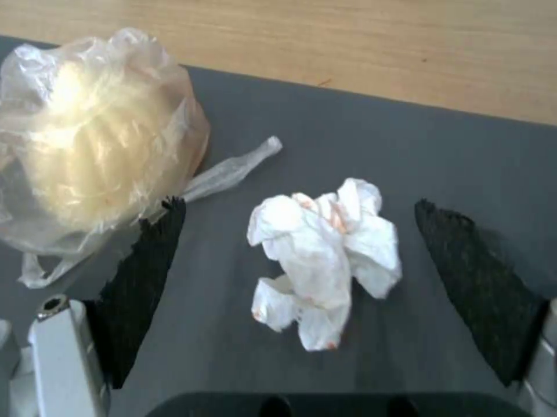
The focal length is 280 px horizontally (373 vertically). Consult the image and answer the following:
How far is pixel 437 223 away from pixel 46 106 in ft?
0.529

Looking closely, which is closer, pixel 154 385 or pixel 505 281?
pixel 505 281

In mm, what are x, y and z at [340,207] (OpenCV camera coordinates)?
(28, 0, 130)

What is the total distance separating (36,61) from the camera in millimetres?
121

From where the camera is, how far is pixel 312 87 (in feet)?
0.706

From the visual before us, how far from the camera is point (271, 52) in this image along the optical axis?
245mm

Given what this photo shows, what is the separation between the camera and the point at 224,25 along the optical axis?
0.266 meters

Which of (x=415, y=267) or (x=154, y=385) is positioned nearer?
(x=154, y=385)

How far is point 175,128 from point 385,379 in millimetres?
130

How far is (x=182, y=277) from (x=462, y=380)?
5.12 inches

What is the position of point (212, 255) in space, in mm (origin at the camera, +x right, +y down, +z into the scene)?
(-34, 18, 144)

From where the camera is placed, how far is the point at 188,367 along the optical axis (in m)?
0.119

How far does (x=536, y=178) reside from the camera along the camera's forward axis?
0.174m

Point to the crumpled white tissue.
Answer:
(322, 261)

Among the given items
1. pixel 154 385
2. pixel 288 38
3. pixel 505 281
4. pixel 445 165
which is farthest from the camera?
pixel 288 38

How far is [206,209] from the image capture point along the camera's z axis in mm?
157

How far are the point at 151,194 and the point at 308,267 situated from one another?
0.263 ft

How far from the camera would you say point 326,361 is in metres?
0.122
